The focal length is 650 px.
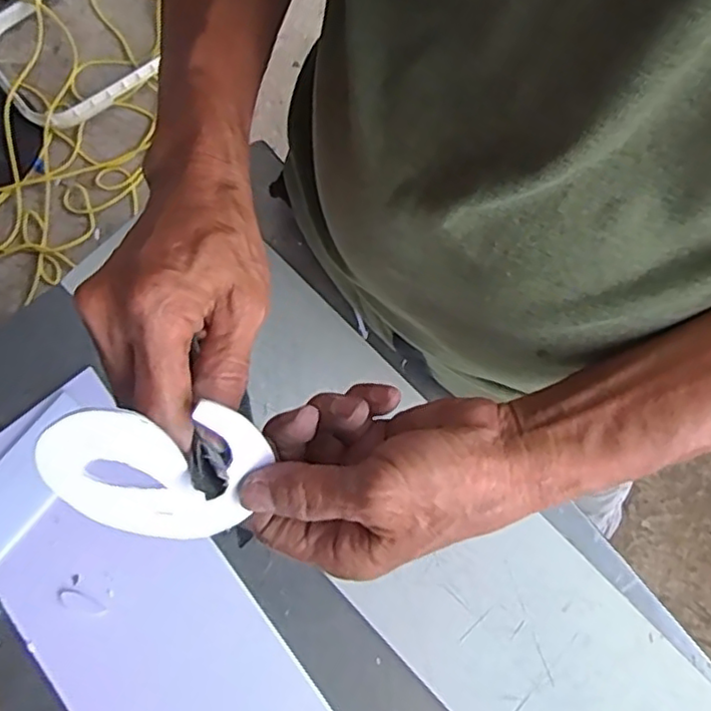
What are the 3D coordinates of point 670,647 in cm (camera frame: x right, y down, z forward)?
(21.9, 20.2, 44.6)

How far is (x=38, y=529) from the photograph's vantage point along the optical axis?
488 mm

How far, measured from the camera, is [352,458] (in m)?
0.314

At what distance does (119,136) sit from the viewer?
55.82 inches

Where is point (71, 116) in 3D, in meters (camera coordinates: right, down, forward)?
(-0.600, -0.510, 1.387)

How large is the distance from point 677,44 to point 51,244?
1401 millimetres

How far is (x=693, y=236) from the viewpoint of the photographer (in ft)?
0.826

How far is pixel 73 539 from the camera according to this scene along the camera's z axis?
0.484 metres

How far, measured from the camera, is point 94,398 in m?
0.512

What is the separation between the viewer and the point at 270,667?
0.470m

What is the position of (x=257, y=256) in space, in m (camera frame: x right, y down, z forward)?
(-0.045, -0.046, 0.300)

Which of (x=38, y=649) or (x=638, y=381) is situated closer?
(x=638, y=381)

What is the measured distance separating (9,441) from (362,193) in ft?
1.173

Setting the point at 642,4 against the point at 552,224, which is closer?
the point at 642,4

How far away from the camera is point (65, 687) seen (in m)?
0.465

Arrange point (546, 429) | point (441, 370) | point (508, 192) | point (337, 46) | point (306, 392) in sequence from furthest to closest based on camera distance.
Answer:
point (306, 392) → point (441, 370) → point (337, 46) → point (546, 429) → point (508, 192)

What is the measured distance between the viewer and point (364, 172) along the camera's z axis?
0.297m

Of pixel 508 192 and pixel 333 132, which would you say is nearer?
pixel 508 192

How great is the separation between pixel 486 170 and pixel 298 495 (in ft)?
0.500

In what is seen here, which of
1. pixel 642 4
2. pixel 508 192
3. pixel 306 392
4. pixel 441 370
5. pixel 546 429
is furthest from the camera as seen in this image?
pixel 306 392

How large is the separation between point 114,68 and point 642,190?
150.6cm

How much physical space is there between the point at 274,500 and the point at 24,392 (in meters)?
0.320

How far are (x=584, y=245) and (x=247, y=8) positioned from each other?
0.711ft
